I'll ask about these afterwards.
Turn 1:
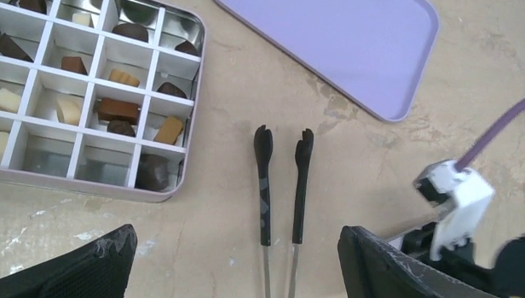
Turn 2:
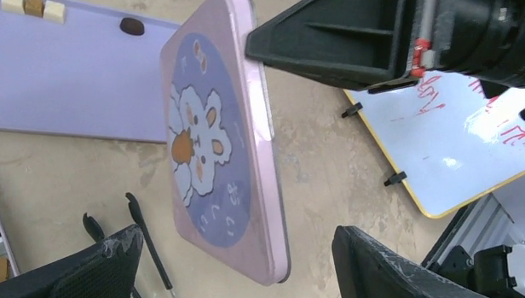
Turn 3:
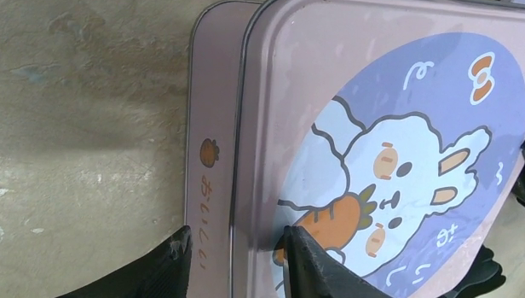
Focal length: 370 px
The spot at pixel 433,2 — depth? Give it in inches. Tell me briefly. Close to 5.4 in.
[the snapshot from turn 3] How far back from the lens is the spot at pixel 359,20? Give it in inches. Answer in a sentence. It's about 4.8 in away.
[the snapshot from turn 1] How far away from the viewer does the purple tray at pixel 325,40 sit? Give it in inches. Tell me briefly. Approximately 18.9 in.
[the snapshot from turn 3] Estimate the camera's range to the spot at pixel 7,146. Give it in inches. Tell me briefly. Depth: 5.7 in.
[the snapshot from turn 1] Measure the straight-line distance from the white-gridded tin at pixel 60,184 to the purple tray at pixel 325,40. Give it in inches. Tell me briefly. Somewhere around 13.7 in.
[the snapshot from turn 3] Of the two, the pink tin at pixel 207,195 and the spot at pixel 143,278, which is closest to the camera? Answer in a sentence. The spot at pixel 143,278 is the nearer one.
